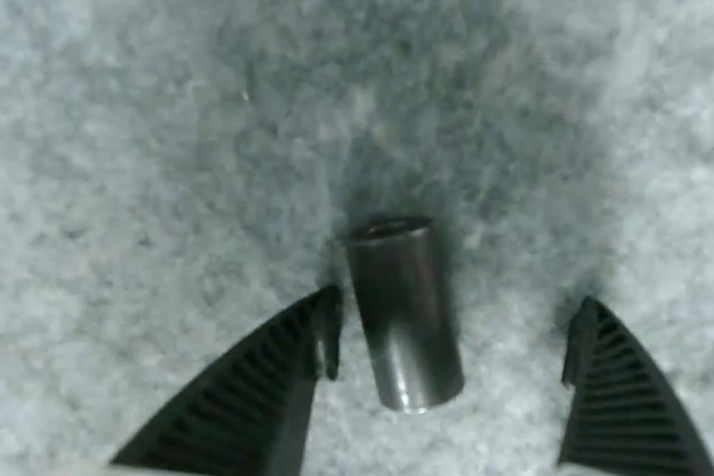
Lengthwise, the black cylindrical metal sleeve comes in at around four centimetres.
The image puts the black cylindrical metal sleeve at a depth of ten centimetres.
